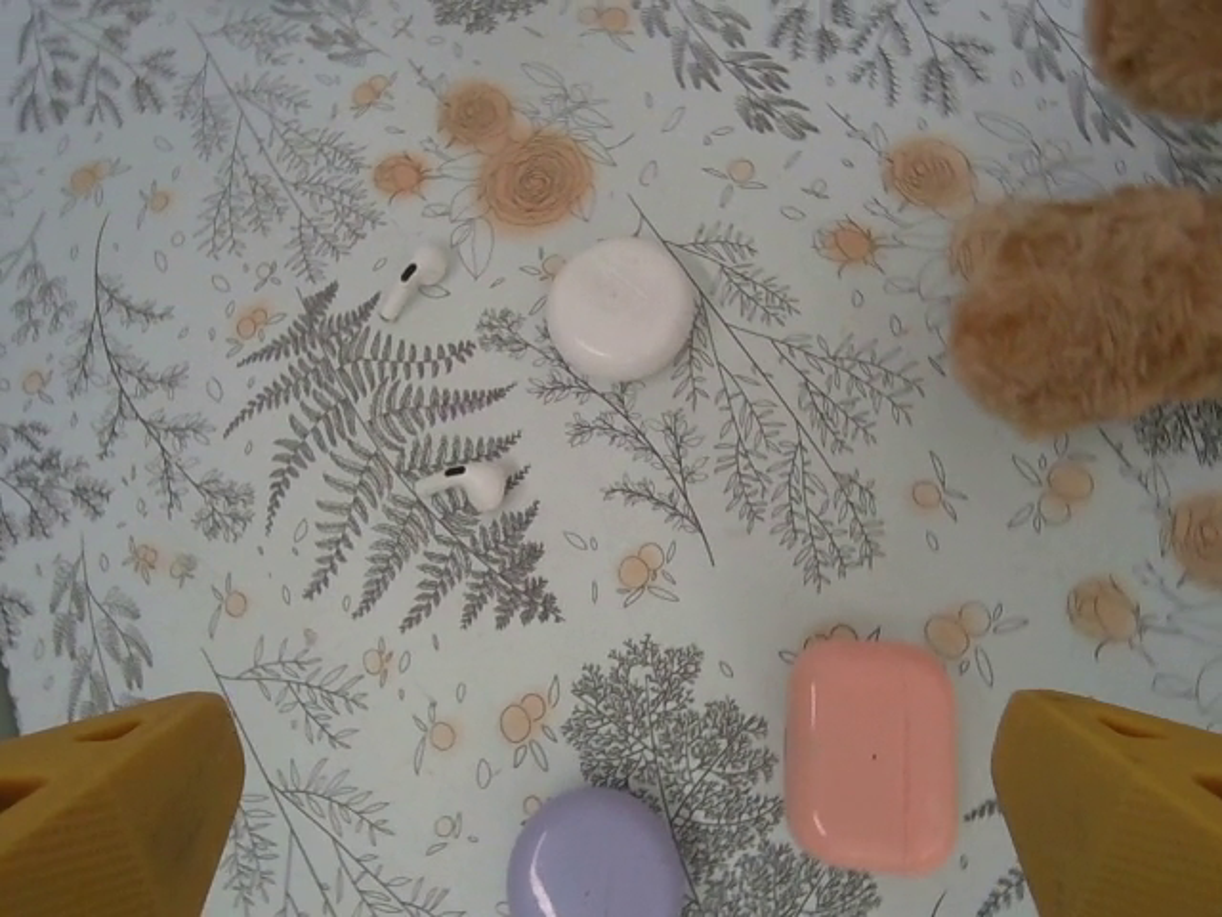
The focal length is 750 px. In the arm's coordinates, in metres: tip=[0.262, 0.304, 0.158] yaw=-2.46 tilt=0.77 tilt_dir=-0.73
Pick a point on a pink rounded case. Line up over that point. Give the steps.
Pink rounded case: at (871, 753)
Where the gripper would land: (690, 707)
Offset right in the image ~ 0.050 m
Offset up in the image ~ -0.012 m
Image right, in the arm's axes = (cos(yaw), sin(yaw)) = (cos(-2.46), sin(-2.46)) = (-0.777, -0.630)
Image up, in the arm's axes = (-sin(yaw), cos(yaw)) = (0.630, -0.777)
Move = offset right * image right + offset up * image up = 0.050 * (-0.777, -0.630) + (-0.012) * (0.630, -0.777) = (-0.046, -0.022) m
Target = tip + move = (0.262, 0.304) + (-0.046, -0.022) = (0.216, 0.282) m
Distance to move = sqrt((-0.046)**2 + (-0.022)**2) = 0.051 m
Already lined up (within 0.02 m)? 0.051 >= 0.02, so no
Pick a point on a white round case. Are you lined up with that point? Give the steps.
White round case: at (621, 308)
Where the gripper would land: (690, 707)
Offset right in the image ~ -0.016 m
Offset up in the image ~ 0.123 m
Image right, in the arm's axes = (cos(yaw), sin(yaw)) = (cos(-2.46), sin(-2.46)) = (-0.777, -0.630)
Image up, in the arm's axes = (-sin(yaw), cos(yaw)) = (0.630, -0.777)
Move = offset right * image right + offset up * image up = -0.016 * (-0.777, -0.630) + 0.123 * (0.630, -0.777) = (0.090, -0.085) m
Target = tip + move = (0.262, 0.304) + (0.090, -0.085) = (0.352, 0.219) m
Distance to move = sqrt(0.090**2 + (-0.085)**2) = 0.124 m
Lined up (within 0.02 m)? 0.124 >= 0.02, so no
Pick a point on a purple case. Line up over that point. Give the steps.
Purple case: at (598, 856)
Where the gripper would land: (690, 707)
Offset right in the image ~ -0.026 m
Offset up in the image ~ -0.040 m
Image right, in the arm's axes = (cos(yaw), sin(yaw)) = (cos(-2.46), sin(-2.46)) = (-0.777, -0.630)
Image up, in the arm's axes = (-sin(yaw), cos(yaw)) = (0.630, -0.777)
Move = offset right * image right + offset up * image up = -0.026 * (-0.777, -0.630) + (-0.040) * (0.630, -0.777) = (-0.005, 0.047) m
Target = tip + move = (0.262, 0.304) + (-0.005, 0.047) = (0.257, 0.351) m
Distance to move = sqrt((-0.005)**2 + 0.047**2) = 0.047 m
Already lined up (within 0.02 m)? 0.047 >= 0.02, so no
